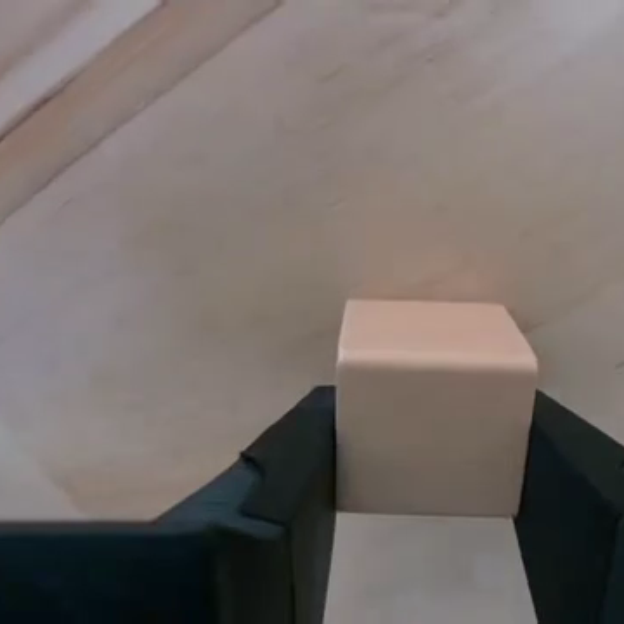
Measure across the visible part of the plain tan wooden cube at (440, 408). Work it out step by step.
Real size ≈ 3.0 cm
Edges: (337, 406), (531, 411)
Apparent size = √((531 - 337)² + (411 - 406)²) = 194 px
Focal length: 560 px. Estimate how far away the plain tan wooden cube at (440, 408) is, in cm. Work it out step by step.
Distance = focal length × real size / apparent size = 560 × 3.0 / 194 = 8.7 cm
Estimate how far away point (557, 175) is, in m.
0.107
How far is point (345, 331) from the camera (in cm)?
9.3
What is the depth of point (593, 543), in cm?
6.7
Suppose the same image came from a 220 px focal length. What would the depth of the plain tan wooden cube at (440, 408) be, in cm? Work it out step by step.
Distance = focal length × real size / apparent size = 220 × 3.0 / 194 = 3.4 cm
